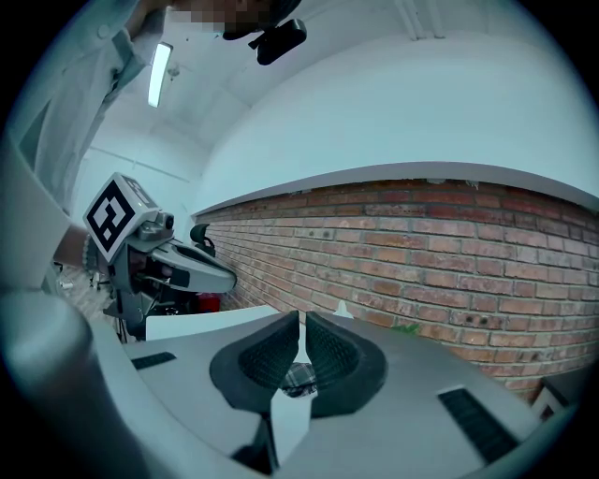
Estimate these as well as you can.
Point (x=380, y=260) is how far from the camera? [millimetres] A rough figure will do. 496 millimeters
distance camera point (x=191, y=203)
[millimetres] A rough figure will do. 2739 millimeters
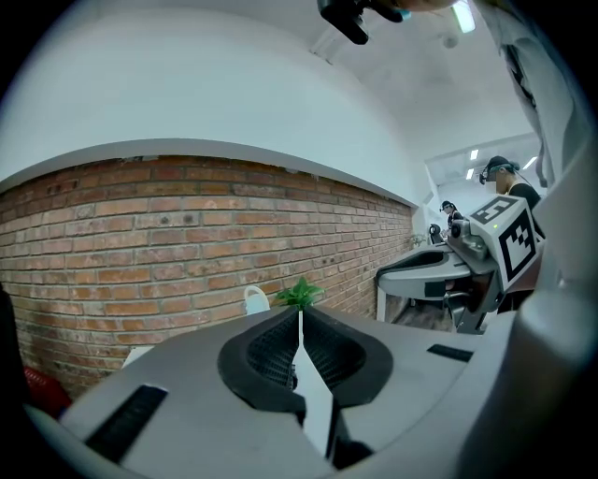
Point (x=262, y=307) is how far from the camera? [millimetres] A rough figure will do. 407 millimeters
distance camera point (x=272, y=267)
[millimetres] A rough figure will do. 602 millimeters
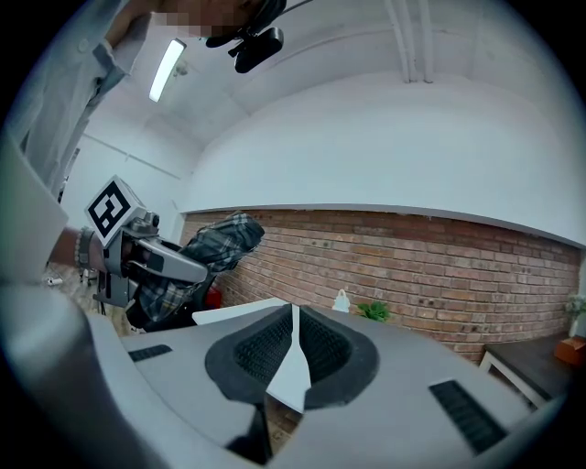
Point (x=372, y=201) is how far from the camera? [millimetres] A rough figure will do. 687 millimeters
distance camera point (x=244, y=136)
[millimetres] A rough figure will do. 1674 millimeters
